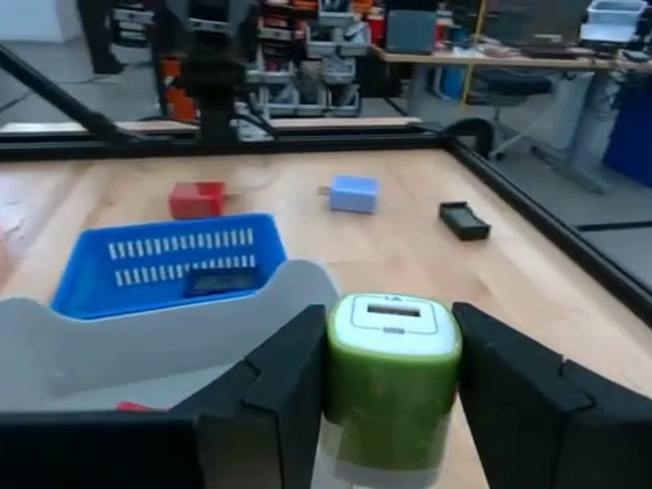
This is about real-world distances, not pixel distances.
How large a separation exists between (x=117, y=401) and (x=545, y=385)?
281mm

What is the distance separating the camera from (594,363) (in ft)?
1.022

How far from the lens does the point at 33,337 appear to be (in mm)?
251

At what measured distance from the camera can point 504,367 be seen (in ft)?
0.239

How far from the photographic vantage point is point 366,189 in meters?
0.499

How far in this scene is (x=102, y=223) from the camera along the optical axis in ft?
1.549

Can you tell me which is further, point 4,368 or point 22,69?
point 22,69

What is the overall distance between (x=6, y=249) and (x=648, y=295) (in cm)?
58.7

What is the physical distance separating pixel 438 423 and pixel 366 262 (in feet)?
1.097

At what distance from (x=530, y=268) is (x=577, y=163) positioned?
9.441ft

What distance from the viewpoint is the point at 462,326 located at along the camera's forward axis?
9.1 cm

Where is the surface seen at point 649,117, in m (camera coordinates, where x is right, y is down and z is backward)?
(1.986, -0.779, -2.575)

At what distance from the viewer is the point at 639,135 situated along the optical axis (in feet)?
8.739

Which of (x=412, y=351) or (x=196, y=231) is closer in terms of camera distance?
(x=412, y=351)

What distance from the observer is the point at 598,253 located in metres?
0.418

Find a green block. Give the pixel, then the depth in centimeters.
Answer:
[389, 367], 8.2 centimeters

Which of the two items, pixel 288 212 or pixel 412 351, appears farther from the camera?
pixel 288 212

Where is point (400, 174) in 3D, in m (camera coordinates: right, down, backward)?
(0.104, -0.097, -0.606)
